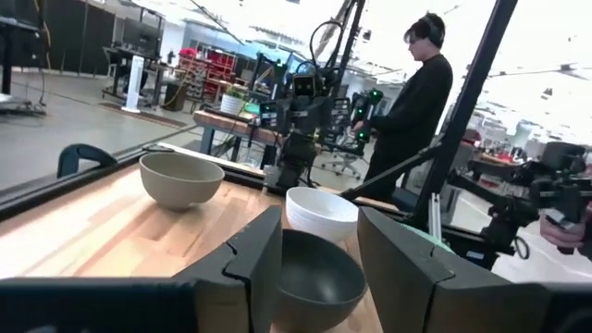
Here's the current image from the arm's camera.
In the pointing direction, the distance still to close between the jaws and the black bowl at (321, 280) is 23.0 centimetres.
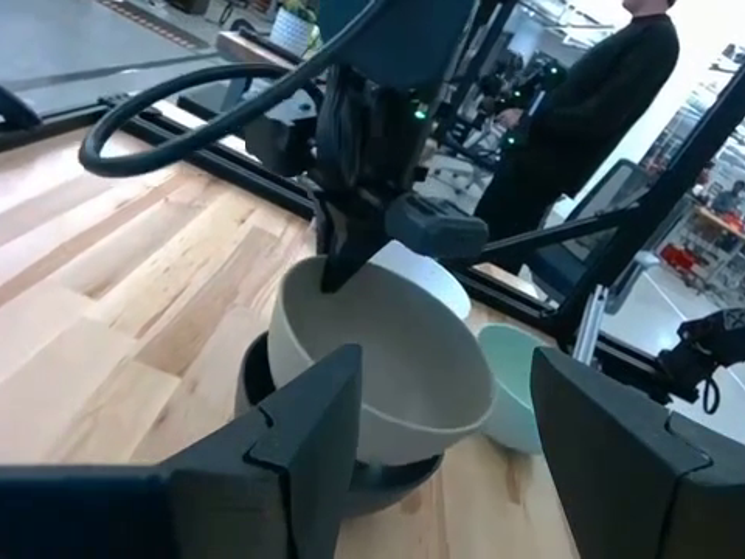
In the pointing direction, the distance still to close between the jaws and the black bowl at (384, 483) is 12.9 centimetres.
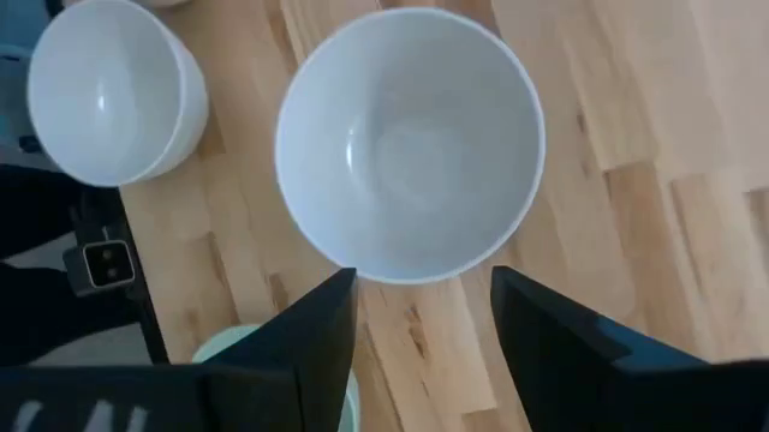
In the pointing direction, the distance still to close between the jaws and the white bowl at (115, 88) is 28.8 centimetres.
